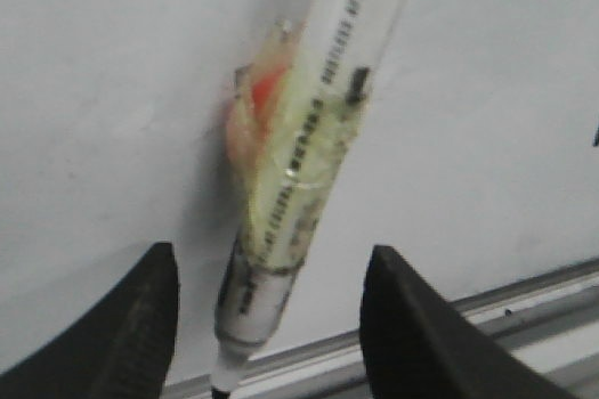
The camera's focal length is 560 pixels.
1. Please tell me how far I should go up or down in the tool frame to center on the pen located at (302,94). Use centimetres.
up: 4.3 cm
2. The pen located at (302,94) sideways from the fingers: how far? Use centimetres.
right: 0.5 cm
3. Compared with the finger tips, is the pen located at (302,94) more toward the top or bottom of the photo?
top
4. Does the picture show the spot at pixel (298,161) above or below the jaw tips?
above
